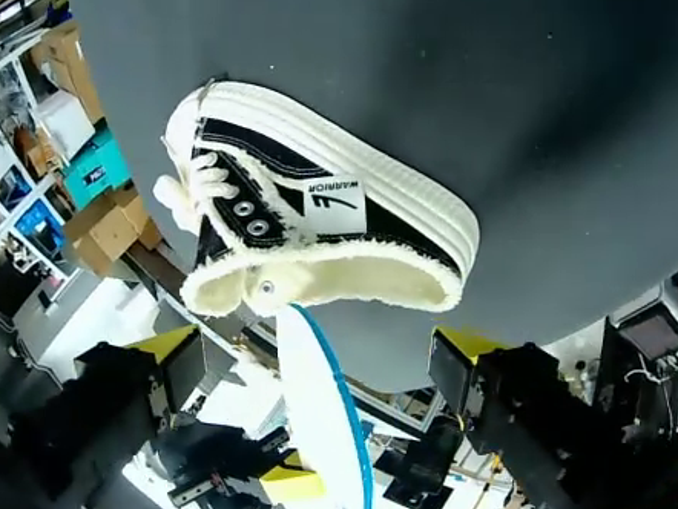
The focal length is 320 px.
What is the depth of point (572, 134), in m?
0.114
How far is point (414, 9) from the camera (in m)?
0.125
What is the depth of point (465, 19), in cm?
11.4
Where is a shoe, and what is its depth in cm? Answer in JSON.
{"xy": [313, 209], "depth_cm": 17.7}
